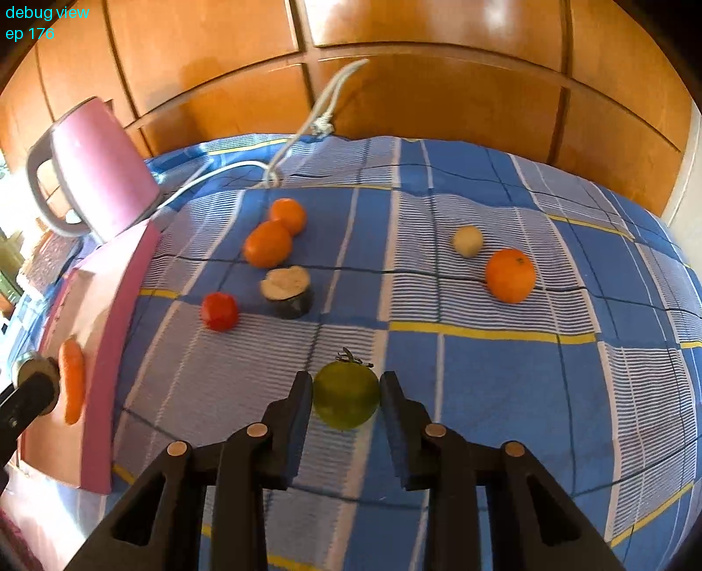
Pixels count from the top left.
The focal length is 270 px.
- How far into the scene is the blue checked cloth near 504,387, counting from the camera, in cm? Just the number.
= 13.8
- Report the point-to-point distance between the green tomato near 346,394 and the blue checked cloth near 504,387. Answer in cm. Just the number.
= 9.9
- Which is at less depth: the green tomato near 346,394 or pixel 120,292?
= green tomato near 346,394
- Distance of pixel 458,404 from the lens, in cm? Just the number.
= 13.6
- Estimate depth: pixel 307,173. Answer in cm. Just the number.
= 30.5
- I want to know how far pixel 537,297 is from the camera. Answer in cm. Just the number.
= 17.1
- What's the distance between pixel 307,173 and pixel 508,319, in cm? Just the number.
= 27.6
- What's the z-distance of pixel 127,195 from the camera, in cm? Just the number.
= 27.2
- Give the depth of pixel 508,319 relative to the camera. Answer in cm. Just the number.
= 16.4
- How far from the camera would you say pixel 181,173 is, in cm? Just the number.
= 39.5
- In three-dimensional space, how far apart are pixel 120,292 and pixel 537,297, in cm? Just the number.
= 35.6
